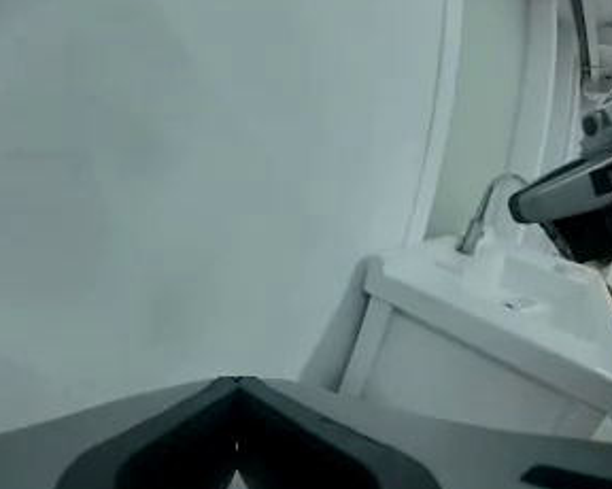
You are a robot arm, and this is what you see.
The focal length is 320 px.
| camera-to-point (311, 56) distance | 40.2 cm |
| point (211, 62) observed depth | 31.1 cm |
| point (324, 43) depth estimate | 40.9 cm |
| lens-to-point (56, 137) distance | 22.9 cm |
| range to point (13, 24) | 16.6 cm |
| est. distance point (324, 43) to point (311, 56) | 3.2 cm |
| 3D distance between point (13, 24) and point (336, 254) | 55.6 cm |
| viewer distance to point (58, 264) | 26.9 cm |
